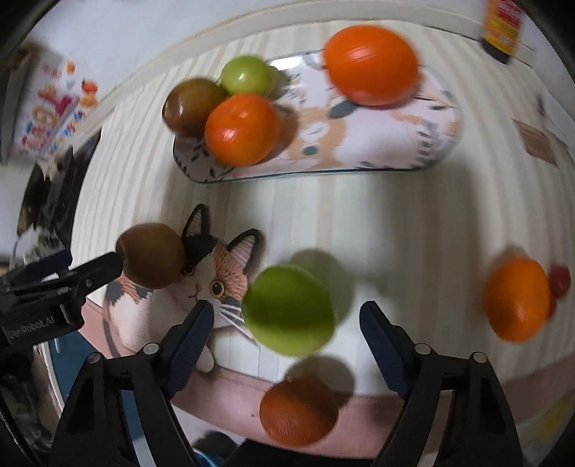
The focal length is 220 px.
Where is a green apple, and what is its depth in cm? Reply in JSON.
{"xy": [288, 311], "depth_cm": 11.7}
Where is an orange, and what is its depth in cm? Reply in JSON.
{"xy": [242, 130], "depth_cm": 14.2}
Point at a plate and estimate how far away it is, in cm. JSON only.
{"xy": [330, 135], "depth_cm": 16.8}
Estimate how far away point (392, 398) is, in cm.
12.8
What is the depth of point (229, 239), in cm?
18.9
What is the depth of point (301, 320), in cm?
11.6
